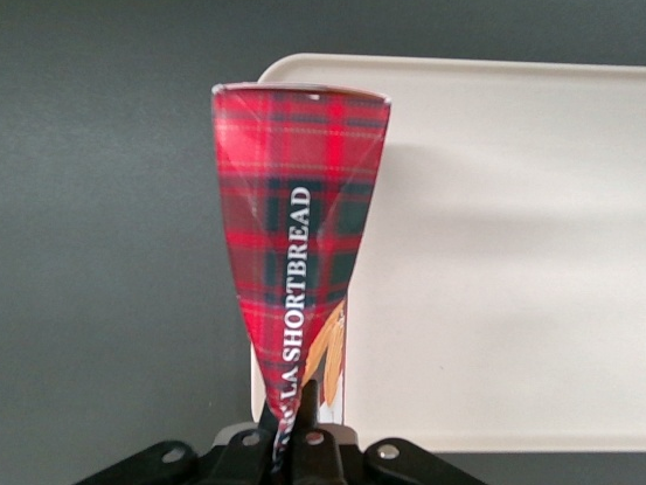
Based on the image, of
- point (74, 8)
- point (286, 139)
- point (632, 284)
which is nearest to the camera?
point (286, 139)

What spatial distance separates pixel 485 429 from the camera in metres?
0.329

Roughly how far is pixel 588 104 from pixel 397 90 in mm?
125

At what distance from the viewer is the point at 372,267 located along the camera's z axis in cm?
30.6

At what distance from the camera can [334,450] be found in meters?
0.110

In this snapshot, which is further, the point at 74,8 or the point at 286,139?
the point at 74,8

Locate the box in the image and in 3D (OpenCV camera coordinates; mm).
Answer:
(296, 237), at (-6, -1, 107)

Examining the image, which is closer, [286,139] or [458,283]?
[286,139]

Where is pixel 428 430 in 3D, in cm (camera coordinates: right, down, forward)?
(7.7, 13.8, 32.7)

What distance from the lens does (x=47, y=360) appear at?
312 millimetres

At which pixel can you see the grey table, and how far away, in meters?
(76, 250), 0.300 meters

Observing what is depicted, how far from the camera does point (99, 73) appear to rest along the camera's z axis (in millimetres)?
282

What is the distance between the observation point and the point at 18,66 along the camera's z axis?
0.920 feet

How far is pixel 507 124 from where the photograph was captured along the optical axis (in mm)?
295

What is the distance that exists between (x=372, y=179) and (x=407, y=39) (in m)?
0.210

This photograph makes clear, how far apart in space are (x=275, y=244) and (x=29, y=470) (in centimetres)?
34.2

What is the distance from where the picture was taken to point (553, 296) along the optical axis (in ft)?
1.031

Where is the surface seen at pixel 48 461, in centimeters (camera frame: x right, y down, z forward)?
(-20.1, 16.0, 32.5)

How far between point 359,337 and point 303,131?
0.757ft
